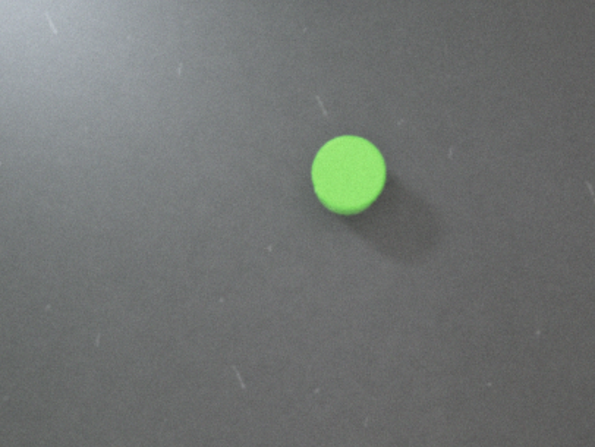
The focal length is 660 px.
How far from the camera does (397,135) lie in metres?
0.377

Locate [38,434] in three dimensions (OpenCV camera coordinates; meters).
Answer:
(-0.149, 0.122, 0.379)

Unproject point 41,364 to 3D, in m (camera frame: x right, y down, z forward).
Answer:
(-0.146, 0.081, 0.381)

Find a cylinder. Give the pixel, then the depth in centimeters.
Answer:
[348,175], 33.6 centimeters

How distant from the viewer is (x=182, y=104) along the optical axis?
0.384 metres

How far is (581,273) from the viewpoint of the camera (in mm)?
368

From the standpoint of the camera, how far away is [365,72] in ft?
1.246

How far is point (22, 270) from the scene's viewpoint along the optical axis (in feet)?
1.260

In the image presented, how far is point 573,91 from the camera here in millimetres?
374

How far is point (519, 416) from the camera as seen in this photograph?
0.366m

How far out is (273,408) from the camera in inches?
14.70

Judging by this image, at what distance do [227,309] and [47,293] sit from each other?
0.104 meters
